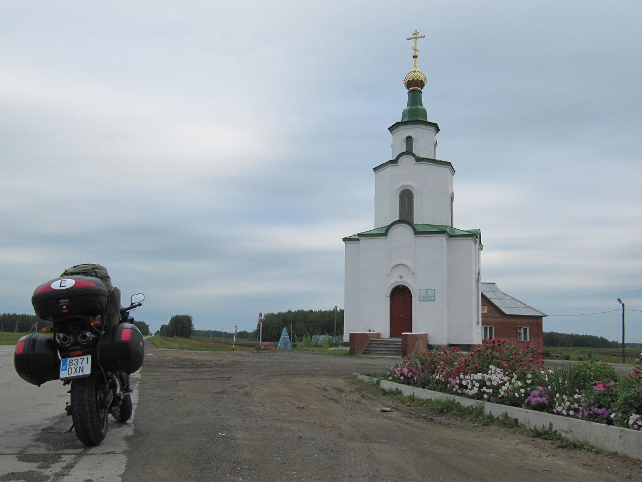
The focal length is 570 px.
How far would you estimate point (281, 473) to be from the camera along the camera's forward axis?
5.32m

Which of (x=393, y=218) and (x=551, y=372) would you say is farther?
(x=393, y=218)

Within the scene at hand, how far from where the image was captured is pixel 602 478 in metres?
5.56

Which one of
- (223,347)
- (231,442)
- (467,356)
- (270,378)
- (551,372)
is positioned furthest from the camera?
(223,347)

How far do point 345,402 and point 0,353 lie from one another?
17.3 meters

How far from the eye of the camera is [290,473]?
17.5ft

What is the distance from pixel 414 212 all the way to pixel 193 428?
879 inches

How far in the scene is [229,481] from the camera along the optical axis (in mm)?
5016

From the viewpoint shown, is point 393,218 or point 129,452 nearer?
point 129,452

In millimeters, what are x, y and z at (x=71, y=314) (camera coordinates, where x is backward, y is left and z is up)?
(-5988, 2600, -768)

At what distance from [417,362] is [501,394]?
343cm

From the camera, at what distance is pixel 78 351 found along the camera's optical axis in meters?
6.11

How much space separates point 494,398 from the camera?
28.7ft

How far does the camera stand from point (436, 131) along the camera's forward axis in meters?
30.3

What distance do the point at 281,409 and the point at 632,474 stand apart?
4.98 metres

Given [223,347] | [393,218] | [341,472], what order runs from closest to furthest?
[341,472] < [393,218] < [223,347]

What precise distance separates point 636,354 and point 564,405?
58810 millimetres

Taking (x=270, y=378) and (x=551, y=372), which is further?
(x=270, y=378)

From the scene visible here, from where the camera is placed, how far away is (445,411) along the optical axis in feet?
30.2

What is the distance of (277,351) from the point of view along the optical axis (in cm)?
2722

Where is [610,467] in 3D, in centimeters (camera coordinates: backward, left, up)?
(-595, -300, -234)

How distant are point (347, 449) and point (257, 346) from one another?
25.1 meters

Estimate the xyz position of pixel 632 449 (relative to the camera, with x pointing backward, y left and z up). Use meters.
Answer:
(-6.10, -3.31, -2.21)
